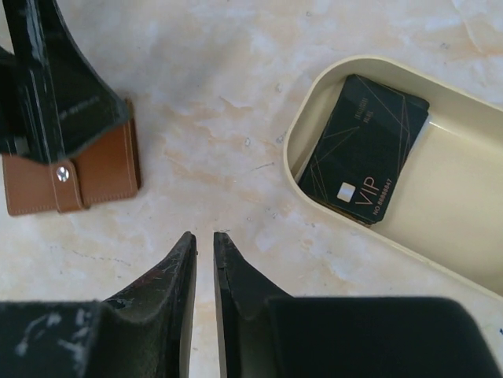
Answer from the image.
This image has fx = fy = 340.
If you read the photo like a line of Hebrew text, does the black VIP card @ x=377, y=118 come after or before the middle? before
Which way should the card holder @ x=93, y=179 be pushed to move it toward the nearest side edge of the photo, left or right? left
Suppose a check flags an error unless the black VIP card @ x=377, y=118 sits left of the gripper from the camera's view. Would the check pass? no
